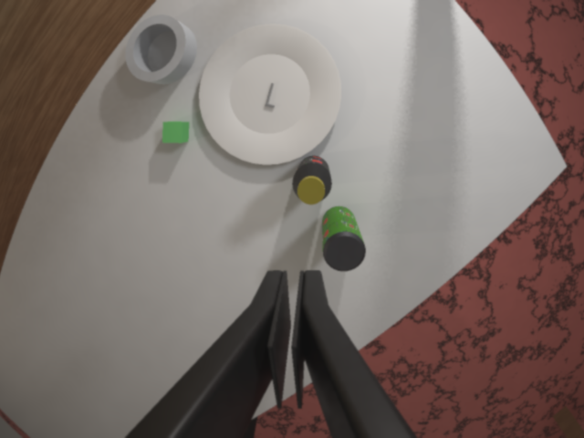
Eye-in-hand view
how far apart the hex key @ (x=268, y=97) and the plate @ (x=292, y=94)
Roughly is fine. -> Just about 4 cm.
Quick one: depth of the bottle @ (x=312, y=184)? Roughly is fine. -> That's 36 cm.
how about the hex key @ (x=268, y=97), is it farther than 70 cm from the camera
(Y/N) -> N
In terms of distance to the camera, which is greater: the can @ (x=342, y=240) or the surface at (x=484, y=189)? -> The surface at (x=484, y=189) is further.
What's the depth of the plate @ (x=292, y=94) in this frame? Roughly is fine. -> About 47 cm.
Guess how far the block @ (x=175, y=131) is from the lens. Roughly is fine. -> Roughly 47 cm.
